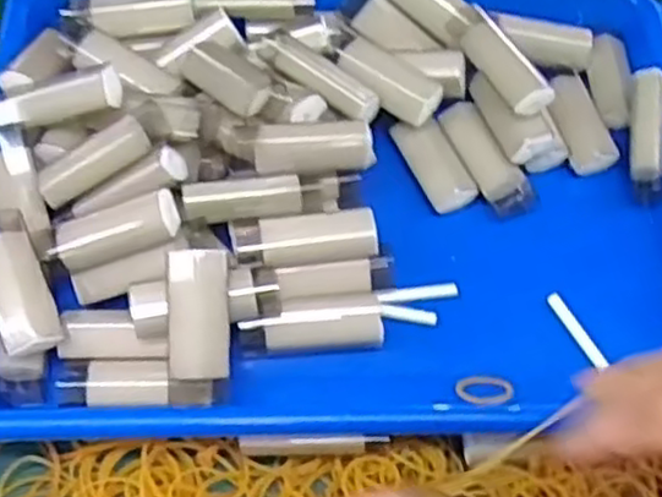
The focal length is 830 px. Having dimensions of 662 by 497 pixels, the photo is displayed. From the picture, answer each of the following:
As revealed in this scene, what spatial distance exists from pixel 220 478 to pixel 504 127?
20.4 centimetres

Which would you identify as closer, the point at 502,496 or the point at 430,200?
the point at 502,496

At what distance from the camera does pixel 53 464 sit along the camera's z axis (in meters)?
0.325

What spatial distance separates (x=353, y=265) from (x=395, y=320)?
30mm

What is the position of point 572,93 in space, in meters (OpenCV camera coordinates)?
(0.120, -0.077, 0.418)

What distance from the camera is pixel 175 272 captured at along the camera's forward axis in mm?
318

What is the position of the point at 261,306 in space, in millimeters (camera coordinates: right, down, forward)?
(-29, 24, 346)

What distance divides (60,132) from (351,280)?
0.148 meters

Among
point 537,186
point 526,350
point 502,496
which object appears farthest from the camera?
point 537,186

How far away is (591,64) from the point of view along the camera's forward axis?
16.82 inches

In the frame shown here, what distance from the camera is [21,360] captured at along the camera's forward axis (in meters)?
0.338

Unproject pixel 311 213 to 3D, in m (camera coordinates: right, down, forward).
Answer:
(-0.008, -0.015, 0.362)

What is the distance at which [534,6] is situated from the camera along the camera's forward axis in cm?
45.6

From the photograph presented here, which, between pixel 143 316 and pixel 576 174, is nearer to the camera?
pixel 143 316

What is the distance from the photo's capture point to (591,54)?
0.429 metres

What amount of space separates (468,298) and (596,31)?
0.174 m

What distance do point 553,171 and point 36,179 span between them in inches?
9.42

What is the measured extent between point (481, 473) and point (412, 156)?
15.1 cm

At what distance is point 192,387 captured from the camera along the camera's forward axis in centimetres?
32.6

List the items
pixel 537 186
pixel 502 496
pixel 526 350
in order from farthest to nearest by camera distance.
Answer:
pixel 537 186, pixel 526 350, pixel 502 496

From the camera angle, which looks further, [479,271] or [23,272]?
[479,271]

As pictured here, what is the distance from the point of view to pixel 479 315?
0.368 m

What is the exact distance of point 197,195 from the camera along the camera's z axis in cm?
35.2
